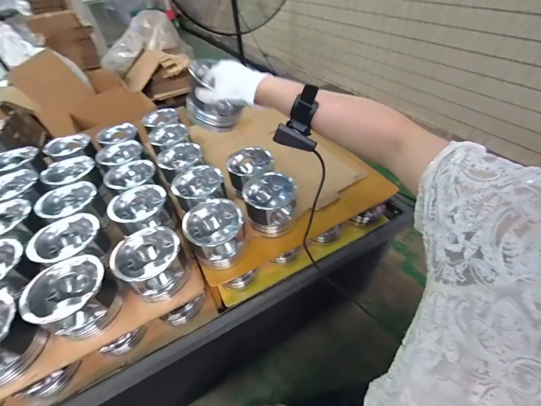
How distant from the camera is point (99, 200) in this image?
56.5 cm

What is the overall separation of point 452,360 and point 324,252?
49.4 centimetres

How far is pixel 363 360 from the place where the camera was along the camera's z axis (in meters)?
1.062

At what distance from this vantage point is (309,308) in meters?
1.132

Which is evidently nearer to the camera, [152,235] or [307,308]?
[152,235]

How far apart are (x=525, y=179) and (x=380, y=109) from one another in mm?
197

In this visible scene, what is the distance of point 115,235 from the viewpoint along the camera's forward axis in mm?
532

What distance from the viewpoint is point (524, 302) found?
16.9cm

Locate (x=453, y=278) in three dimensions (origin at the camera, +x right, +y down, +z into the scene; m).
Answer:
(0.167, 0.068, 0.225)

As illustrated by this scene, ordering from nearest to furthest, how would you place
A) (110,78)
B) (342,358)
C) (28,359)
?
(28,359)
(342,358)
(110,78)

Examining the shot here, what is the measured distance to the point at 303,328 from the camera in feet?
3.655

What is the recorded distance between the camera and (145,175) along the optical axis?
0.652 m

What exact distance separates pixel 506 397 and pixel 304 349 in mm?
1055

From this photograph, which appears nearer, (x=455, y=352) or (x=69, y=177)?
(x=455, y=352)

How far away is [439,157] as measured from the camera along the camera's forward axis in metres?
0.270

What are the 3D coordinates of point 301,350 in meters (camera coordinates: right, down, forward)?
(0.137, 0.647, 1.083)

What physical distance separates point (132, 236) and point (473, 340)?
500mm

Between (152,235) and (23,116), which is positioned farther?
(23,116)

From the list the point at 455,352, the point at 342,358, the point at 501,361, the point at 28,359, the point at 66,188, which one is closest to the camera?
the point at 501,361

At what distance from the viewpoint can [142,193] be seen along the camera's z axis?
57.4 centimetres

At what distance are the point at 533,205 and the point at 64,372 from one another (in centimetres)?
73.3

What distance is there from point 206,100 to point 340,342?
1115 mm

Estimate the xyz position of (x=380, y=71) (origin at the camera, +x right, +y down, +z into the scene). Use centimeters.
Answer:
(24.3, -29.0, 54.4)
